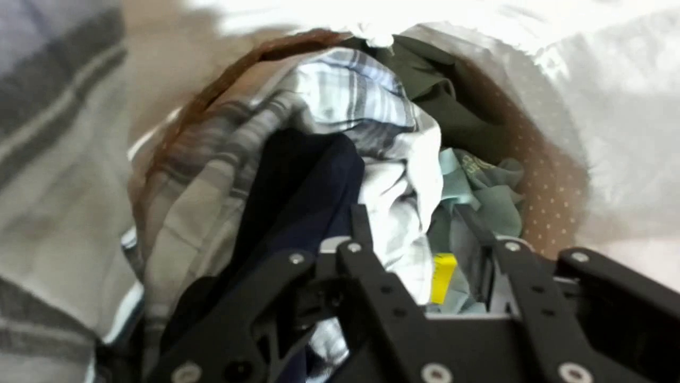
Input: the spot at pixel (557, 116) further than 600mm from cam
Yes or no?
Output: No.
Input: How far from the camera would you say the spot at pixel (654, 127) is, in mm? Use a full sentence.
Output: From the viewpoint of this photo, the spot at pixel (654, 127) is 251mm away.
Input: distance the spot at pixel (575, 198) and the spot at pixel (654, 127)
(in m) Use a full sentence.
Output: A straight line from the spot at pixel (575, 198) to the spot at pixel (654, 127) would be 0.10m long.
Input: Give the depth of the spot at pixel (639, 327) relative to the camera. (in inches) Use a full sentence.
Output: The camera sees the spot at pixel (639, 327) at a depth of 4in.
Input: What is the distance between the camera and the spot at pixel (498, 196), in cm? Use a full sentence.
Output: The depth of the spot at pixel (498, 196) is 35cm.
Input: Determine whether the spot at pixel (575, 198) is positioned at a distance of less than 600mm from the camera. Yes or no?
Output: Yes.
